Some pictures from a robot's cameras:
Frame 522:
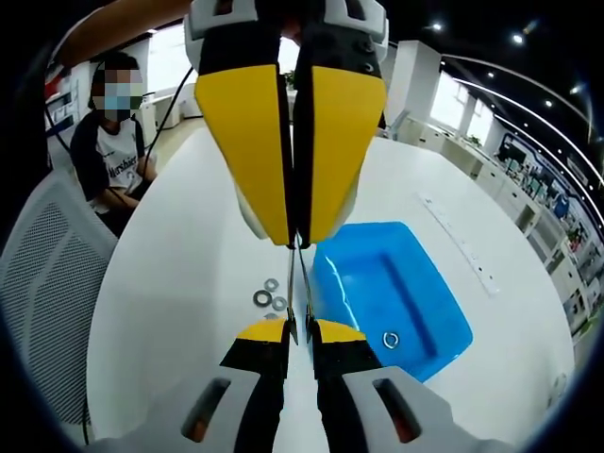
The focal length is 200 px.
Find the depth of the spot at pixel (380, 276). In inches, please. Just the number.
9
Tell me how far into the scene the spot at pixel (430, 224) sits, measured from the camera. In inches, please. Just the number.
13
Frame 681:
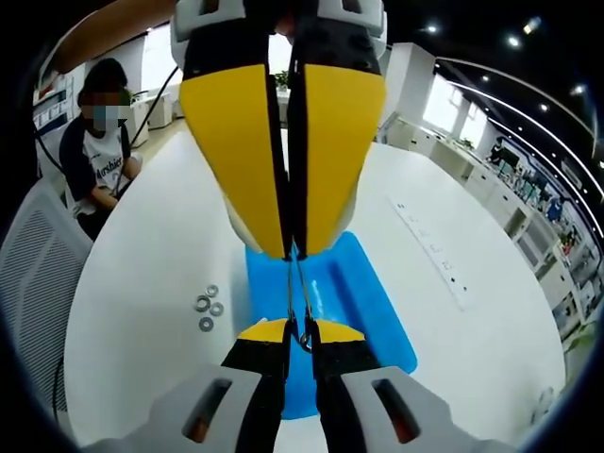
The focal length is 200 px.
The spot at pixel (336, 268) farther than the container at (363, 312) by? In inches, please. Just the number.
2
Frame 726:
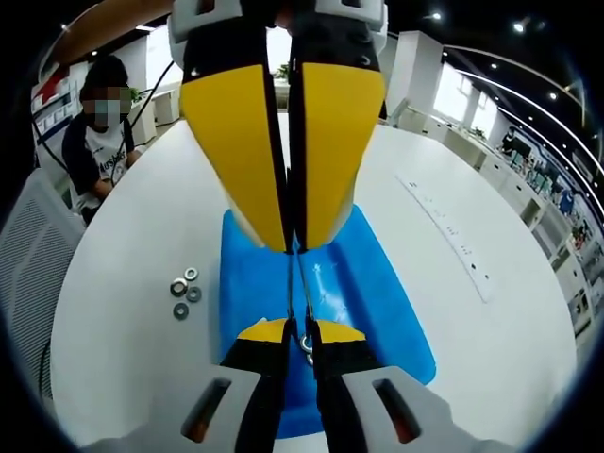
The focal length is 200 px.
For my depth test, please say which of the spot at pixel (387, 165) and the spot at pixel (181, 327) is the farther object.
spot at pixel (387, 165)
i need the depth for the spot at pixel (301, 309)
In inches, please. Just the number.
6
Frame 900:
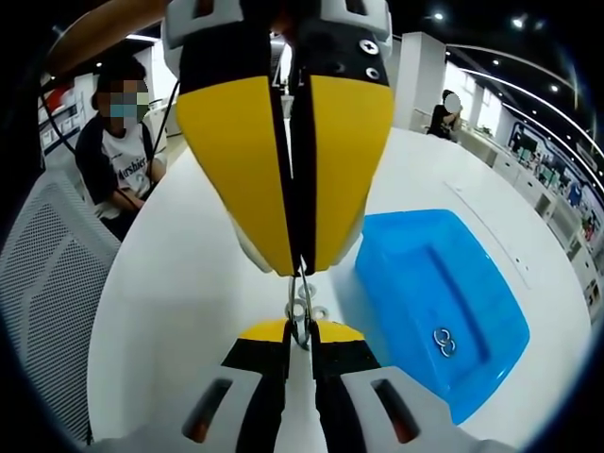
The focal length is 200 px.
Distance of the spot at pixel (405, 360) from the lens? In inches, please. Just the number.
4
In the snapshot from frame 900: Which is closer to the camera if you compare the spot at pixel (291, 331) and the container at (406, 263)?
spot at pixel (291, 331)
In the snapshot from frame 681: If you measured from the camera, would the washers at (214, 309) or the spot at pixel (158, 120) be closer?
washers at (214, 309)
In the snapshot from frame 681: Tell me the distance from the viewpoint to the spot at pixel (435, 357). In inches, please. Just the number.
7
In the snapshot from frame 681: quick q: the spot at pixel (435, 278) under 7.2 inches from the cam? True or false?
False
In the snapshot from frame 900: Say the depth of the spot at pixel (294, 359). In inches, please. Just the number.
5
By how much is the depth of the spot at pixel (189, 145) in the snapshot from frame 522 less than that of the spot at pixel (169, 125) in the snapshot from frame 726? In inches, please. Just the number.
97
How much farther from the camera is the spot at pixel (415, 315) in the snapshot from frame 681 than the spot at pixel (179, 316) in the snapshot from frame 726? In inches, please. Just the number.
3
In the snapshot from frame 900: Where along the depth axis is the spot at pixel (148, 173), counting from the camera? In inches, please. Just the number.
25
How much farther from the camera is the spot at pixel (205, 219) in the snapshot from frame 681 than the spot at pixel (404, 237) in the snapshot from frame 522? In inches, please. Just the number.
2
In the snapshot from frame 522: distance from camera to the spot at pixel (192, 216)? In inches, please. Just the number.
10
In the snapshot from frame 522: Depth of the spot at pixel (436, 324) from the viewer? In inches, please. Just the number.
6
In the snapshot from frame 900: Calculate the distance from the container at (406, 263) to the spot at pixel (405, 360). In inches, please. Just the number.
4
